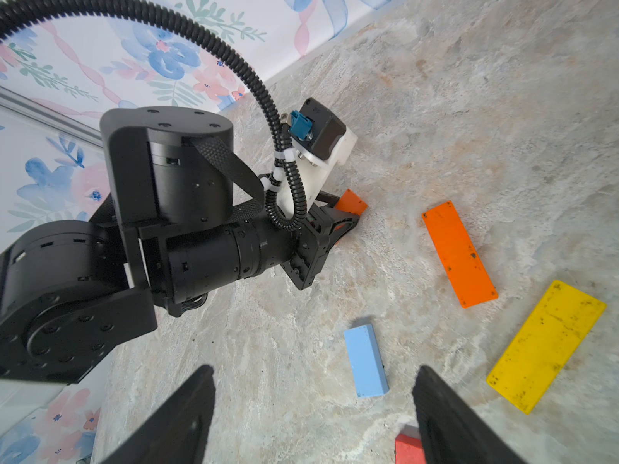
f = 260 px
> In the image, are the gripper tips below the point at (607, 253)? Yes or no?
yes
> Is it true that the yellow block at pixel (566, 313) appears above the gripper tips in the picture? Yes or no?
yes
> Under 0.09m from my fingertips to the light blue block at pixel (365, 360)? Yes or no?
no
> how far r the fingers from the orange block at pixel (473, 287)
~0.188m
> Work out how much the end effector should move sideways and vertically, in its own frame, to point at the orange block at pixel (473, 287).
right by 0.135m and down by 0.053m
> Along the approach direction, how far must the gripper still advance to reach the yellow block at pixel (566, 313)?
~0.083m
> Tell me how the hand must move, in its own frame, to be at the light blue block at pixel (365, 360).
right by 0.047m, down by 0.137m and forward by 0.118m
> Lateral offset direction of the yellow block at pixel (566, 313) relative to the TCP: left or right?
right
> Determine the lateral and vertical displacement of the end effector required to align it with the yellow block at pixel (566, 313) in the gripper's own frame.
right by 0.181m and down by 0.046m
